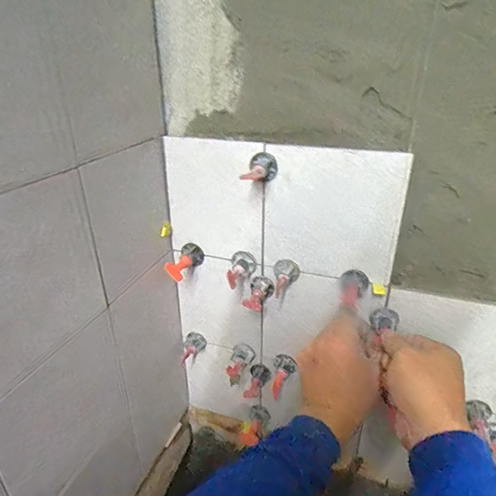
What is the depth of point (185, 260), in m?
0.458
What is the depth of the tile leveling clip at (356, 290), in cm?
42.4
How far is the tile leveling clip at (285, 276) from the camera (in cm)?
44.3
